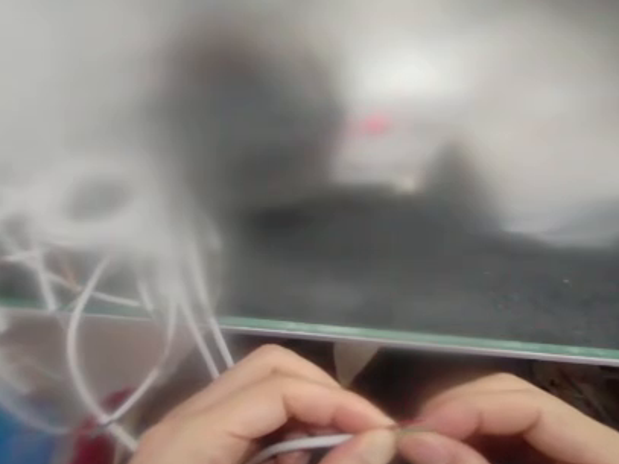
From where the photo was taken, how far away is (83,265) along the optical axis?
0.295 m

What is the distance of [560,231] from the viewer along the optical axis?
0.345 m

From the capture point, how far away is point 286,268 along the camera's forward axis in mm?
312

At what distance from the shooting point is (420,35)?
454mm
